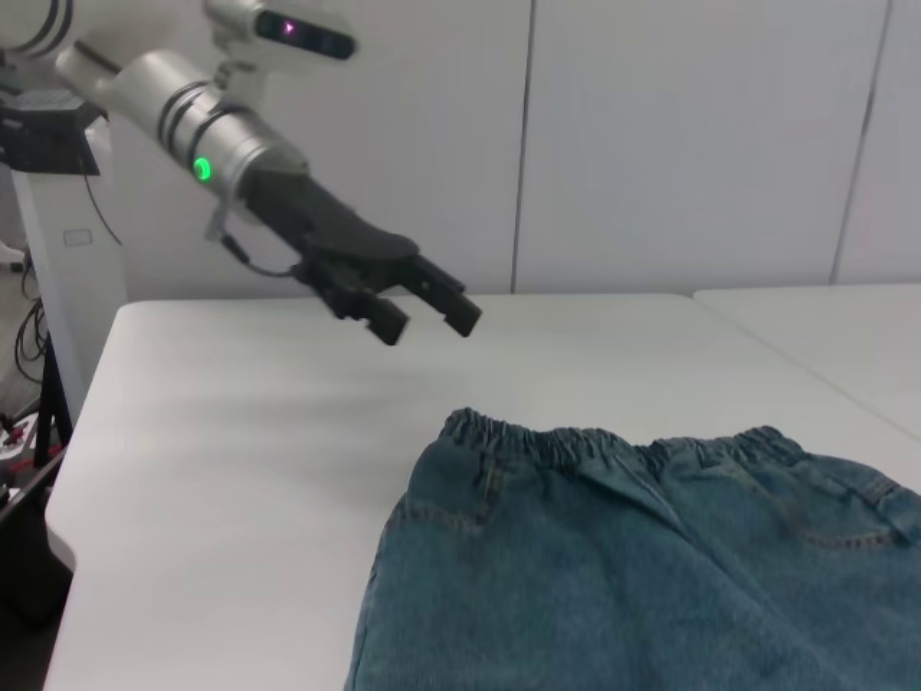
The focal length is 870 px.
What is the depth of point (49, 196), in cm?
145.9
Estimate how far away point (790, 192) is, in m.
0.942
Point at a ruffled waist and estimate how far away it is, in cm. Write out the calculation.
Position in the image: (605, 448)
Edge pixels: (440, 435), (801, 458)
Size in pixels = √((801 - 440)² + (458 - 435)²) = 362 px
Actual size ≈ 23.2 cm
Distance = focal length × actual size / size in pixels = 870 × 23.2 / 362 = 55.8 cm
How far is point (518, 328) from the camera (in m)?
0.822
